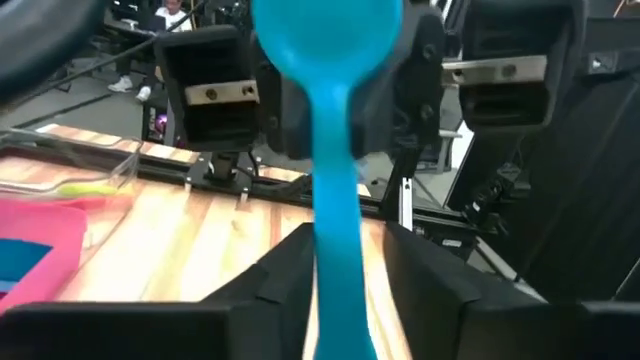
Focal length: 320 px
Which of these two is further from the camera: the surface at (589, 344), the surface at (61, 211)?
The surface at (61, 211).

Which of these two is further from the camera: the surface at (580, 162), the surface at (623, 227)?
The surface at (580, 162).

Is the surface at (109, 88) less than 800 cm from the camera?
Yes.

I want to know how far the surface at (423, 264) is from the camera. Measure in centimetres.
Approximately 7 cm.

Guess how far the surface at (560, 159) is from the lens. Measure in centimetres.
Approximately 205 cm.

